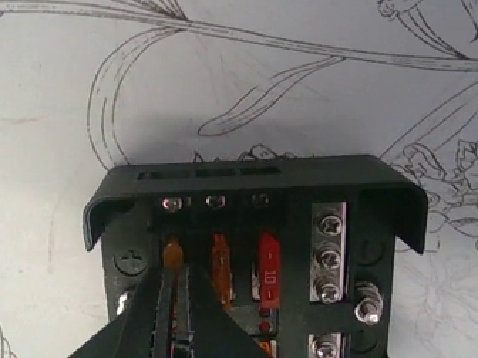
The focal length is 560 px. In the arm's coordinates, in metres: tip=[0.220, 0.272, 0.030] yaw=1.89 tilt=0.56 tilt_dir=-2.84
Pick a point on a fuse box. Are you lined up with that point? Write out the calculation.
Fuse box: pixel (292, 236)
Going straight down, the gripper lands at: (163, 235)
Gap right in the image ≈ 0.036 m
Gap up in the image ≈ 0.010 m
Image right, in the arm's axes = (cos(yaw), sin(yaw)) = (cos(1.89), sin(1.89)) = (-0.314, 0.949)
Image up, in the arm's axes = (-sin(yaw), cos(yaw)) = (-0.949, -0.314)
Move = gap right × image right + gap up × image up = 0.036 × (-0.314, 0.949) + 0.010 × (-0.949, -0.314) = (-0.021, 0.031) m
Target = tip + move = (0.220, 0.272) + (-0.021, 0.031) = (0.199, 0.303) m
Distance to move = √((-0.021)² + 0.031²) = 0.037 m
Lined up (within 0.02 m)? 0.037 ≥ 0.02, so no
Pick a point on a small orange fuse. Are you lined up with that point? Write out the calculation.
Small orange fuse: pixel (222, 276)
Going straight down, the gripper lands at: (163, 235)
Gap right in the image ≈ 0.017 m
Gap up in the image ≈ 0.001 m
Image right, in the arm's axes = (cos(yaw), sin(yaw)) = (cos(1.89), sin(1.89)) = (-0.314, 0.949)
Image up, in the arm's axes = (-sin(yaw), cos(yaw)) = (-0.949, -0.314)
Move = gap right × image right + gap up × image up = 0.017 × (-0.314, 0.949) + 0.001 × (-0.949, -0.314) = (-0.006, 0.016) m
Target = tip + move = (0.220, 0.272) + (-0.006, 0.016) = (0.214, 0.288) m
Distance to move = √((-0.006)² + 0.016²) = 0.017 m
Lined up (within 0.02 m)? 0.017 < 0.02, so yes
